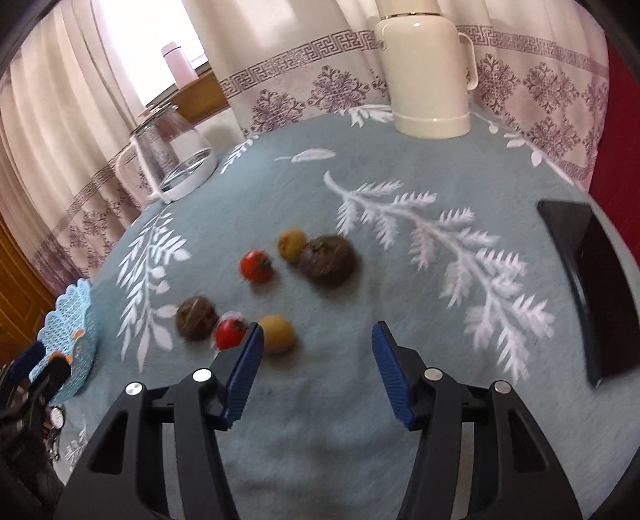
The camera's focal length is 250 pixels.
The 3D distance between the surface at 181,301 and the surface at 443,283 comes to 23.2 cm.
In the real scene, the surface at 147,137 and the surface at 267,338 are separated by 46.4 cm, point to point.
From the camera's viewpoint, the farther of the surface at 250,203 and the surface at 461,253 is the surface at 250,203.
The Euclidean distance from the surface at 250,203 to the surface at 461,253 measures 24.2 cm.
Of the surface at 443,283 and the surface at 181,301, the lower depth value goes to the surface at 443,283.
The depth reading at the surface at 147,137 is 34.6 cm.
